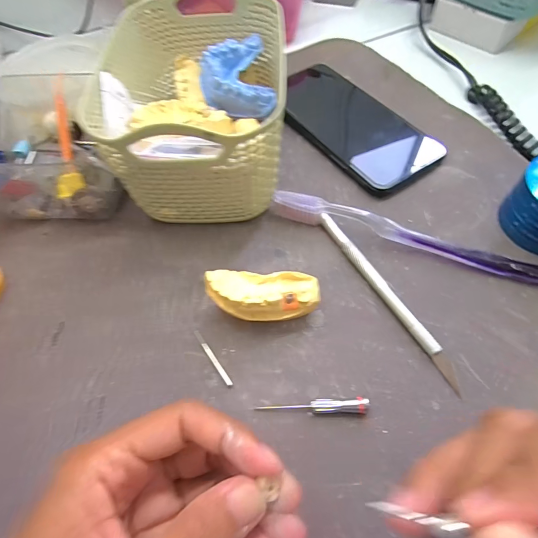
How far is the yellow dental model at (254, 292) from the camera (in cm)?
20.9
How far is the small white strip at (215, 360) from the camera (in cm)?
20.4
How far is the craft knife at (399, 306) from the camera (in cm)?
21.8
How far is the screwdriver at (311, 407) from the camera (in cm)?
18.6
